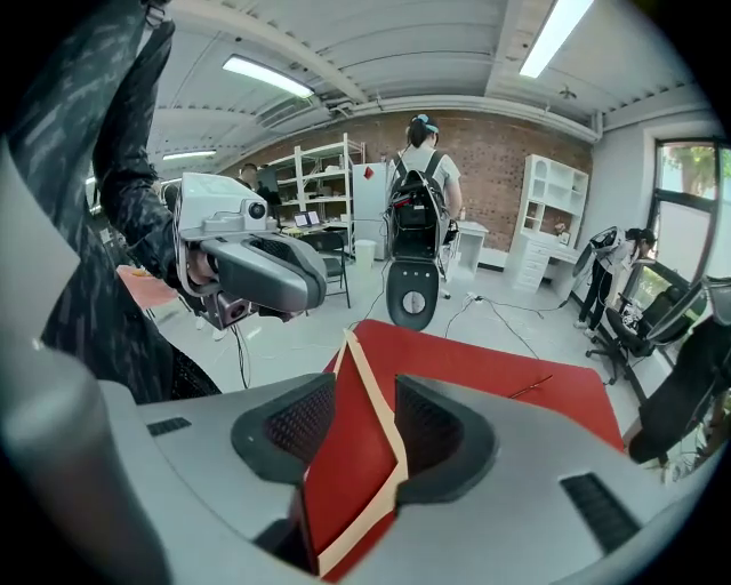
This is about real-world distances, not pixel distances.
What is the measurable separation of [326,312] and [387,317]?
666 mm

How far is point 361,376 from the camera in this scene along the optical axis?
274mm

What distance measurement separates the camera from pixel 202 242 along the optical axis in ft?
0.332

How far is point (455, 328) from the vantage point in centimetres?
158.2

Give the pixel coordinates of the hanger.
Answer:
[400,456]

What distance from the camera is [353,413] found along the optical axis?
227 millimetres

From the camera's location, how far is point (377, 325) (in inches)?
15.88

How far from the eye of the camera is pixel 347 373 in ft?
0.952

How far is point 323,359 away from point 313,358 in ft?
0.284

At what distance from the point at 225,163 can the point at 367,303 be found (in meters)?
7.217

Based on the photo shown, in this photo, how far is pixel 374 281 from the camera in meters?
2.458

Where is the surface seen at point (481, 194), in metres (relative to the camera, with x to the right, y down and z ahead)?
(2.060, -1.621, 2.391)

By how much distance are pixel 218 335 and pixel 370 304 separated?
1.683 m

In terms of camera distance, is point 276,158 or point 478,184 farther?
point 276,158

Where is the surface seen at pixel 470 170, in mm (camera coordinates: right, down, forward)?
(1837, -2000, 2292)

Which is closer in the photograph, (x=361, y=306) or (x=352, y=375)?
(x=352, y=375)

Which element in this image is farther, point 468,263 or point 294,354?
point 468,263

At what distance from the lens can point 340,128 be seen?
2777 millimetres
